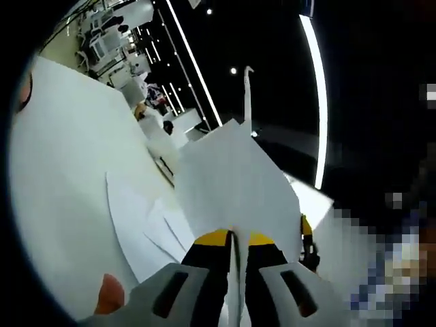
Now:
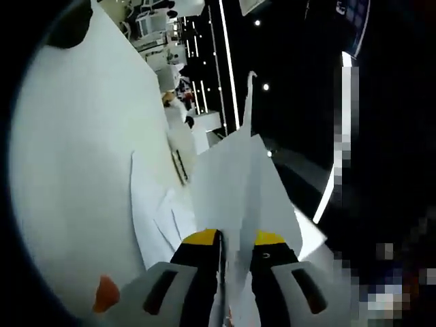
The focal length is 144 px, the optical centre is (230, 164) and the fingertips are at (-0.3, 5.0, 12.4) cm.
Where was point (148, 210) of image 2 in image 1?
[135, 224]
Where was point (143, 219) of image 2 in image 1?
[130, 234]
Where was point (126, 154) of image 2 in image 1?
[101, 178]
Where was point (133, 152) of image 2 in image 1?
[106, 174]
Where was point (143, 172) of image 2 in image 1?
[122, 189]
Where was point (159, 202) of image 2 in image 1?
[146, 214]
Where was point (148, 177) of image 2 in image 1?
[129, 193]
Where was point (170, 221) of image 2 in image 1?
[164, 229]
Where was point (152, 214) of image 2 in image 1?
[141, 227]
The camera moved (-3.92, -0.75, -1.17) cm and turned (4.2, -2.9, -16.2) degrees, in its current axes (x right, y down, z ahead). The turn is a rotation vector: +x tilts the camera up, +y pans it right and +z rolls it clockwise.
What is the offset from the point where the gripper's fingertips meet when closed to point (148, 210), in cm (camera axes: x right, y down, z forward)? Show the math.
In image 1: (135, 224)
Lens distortion: too large to triangulate
Depth by eye ≈ 19.9 cm
Right of the camera ≈ -13.3 cm
Down from the camera ≈ 7.4 cm
Offset = (right, down, depth) - fingertips = (-13.3, 7.4, 19.9) - (-0.3, 5.0, 12.4) = (-13.0, 2.4, 7.5) cm
Would closing now pinch that exact spot? no
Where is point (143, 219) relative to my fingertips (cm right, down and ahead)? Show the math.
In image 1: (130, 234)
Lens distortion: too large to triangulate
Depth by eye ≈ 16.6 cm
Right of the camera ≈ -12.3 cm
Down from the camera ≈ 7.7 cm
Offset = (right, down, depth) - fingertips = (-12.3, 7.7, 16.6) - (-0.3, 5.0, 12.4) = (-12.0, 2.7, 4.2) cm
Would closing now pinch that exact spot? no
